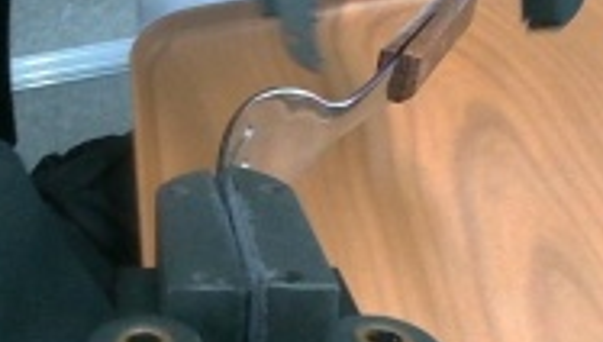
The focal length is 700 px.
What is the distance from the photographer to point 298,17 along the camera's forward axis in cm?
20.3

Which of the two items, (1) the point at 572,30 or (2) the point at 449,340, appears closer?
(2) the point at 449,340

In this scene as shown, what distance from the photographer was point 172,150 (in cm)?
30.9

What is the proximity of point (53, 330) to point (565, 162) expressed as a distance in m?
0.21

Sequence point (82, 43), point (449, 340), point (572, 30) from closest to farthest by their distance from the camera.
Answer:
point (449, 340), point (572, 30), point (82, 43)

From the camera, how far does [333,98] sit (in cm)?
32.9

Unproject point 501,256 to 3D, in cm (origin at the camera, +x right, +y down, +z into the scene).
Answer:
(6.9, 3.1, 27.0)

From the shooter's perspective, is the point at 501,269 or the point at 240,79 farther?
the point at 240,79

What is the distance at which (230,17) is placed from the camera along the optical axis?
36.4 centimetres

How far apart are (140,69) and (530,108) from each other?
0.18 meters

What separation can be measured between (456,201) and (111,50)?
5.476 feet

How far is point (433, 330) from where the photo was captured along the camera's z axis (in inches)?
9.86

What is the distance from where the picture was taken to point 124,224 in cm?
34.9

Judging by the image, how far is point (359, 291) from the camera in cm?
26.0

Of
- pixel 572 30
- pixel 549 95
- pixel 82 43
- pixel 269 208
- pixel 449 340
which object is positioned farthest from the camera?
pixel 82 43

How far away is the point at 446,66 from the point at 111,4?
5.832 ft

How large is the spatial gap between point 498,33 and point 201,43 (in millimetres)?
140

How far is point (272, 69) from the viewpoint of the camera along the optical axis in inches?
13.48

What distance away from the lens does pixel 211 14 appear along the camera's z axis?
363 millimetres

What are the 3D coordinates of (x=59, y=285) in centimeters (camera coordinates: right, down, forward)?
(-9.3, 4.4, 25.8)

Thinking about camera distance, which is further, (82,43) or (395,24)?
(82,43)

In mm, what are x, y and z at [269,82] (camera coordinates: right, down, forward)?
(-17, -42, 337)

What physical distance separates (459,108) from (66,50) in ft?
5.54
